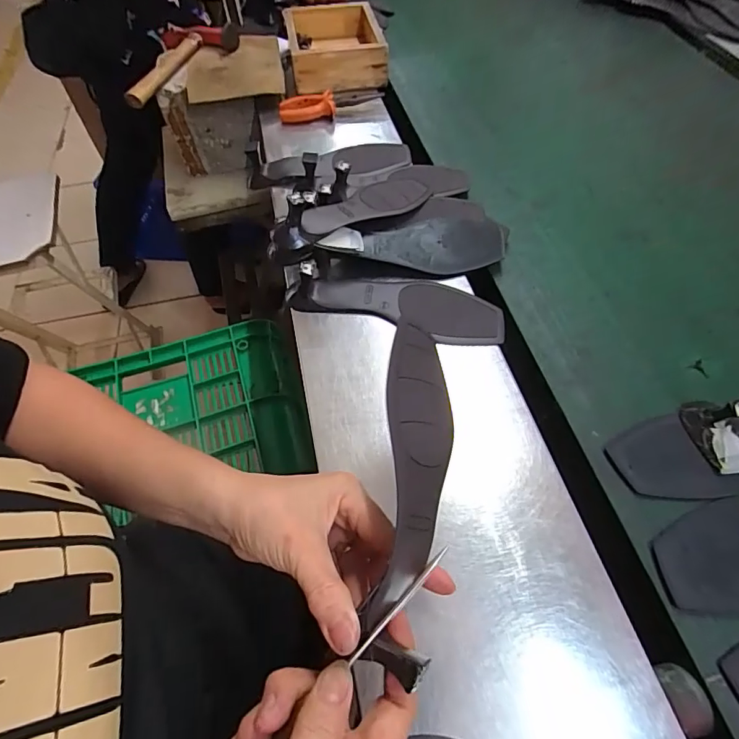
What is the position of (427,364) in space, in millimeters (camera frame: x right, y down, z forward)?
(41, -4, 325)

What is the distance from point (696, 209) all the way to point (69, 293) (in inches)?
66.73

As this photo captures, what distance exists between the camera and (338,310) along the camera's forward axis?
0.495 m

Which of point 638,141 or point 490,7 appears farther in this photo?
point 490,7

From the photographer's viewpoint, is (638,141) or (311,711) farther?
(638,141)

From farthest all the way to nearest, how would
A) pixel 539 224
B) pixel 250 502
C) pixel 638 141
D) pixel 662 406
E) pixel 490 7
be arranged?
pixel 490 7, pixel 638 141, pixel 539 224, pixel 662 406, pixel 250 502

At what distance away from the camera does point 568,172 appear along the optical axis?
0.621 metres

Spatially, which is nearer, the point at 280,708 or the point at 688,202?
the point at 280,708

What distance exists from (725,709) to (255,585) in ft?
1.198

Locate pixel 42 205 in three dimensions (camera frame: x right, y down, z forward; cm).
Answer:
(-70.8, -35.5, 99.8)

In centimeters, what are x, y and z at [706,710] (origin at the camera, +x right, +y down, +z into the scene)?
(22.9, 23.2, 31.4)

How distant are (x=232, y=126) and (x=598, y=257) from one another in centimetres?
62.7

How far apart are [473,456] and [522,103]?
0.658 m

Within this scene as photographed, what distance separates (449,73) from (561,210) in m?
0.445

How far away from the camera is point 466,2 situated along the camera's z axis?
1.011 metres

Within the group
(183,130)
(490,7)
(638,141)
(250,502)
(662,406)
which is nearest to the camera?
(250,502)

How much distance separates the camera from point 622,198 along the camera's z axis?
60.0cm

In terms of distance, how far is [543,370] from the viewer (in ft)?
1.540

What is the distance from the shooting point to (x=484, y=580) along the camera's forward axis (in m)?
0.342

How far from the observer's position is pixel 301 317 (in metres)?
0.499

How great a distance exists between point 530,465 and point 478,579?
10.5 centimetres

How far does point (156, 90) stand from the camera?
739 mm

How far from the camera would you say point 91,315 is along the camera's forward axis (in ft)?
5.300
